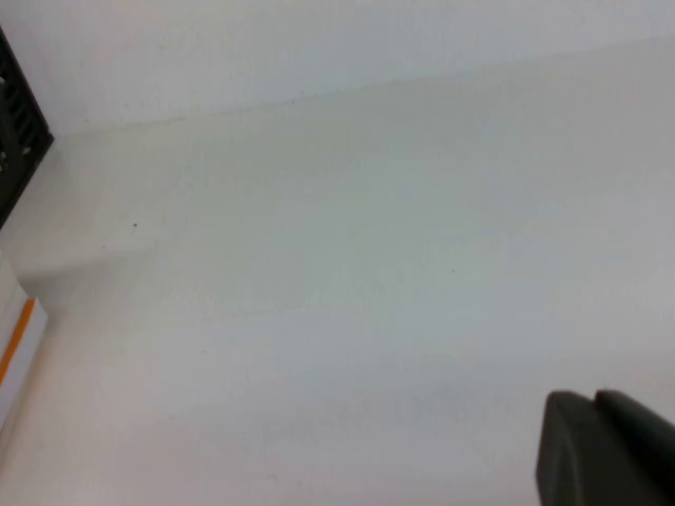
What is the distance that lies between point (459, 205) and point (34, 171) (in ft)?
1.210

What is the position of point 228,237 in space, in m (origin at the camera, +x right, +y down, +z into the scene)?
(-0.074, -0.020, 0.441)

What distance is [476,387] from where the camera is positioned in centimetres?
31.2

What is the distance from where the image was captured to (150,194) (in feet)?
1.644

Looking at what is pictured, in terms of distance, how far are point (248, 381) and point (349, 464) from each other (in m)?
0.076

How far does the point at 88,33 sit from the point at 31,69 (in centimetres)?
6.4

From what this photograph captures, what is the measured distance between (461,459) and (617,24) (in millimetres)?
467

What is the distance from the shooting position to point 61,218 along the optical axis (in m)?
0.490

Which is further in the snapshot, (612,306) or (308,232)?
(308,232)

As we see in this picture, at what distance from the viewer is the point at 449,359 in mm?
328

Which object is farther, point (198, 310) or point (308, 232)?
point (308, 232)

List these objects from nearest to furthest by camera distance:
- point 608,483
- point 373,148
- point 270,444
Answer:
point 608,483 → point 270,444 → point 373,148

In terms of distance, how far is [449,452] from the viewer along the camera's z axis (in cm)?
28.7

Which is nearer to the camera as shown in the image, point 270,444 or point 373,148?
point 270,444

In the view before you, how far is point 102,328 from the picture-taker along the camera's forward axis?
0.385m

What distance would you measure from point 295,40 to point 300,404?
366mm

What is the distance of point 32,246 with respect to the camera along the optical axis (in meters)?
0.467

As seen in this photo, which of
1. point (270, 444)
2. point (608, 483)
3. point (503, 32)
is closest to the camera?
point (608, 483)

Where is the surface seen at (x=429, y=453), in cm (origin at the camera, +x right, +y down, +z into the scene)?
(4.2, 8.4, 28.8)

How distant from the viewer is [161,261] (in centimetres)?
43.0

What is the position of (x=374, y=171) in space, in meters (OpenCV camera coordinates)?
(0.030, -0.072, 0.481)

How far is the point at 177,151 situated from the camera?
0.551 metres
